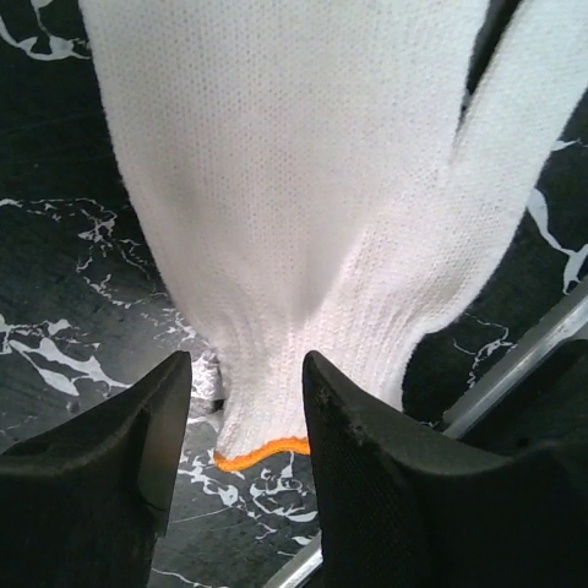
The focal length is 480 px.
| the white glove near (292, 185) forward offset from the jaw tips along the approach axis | 3.7 centimeters |
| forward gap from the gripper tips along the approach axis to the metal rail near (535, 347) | 2.9 centimeters |
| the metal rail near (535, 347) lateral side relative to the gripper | right |
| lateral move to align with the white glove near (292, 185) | 1.3 centimeters right |
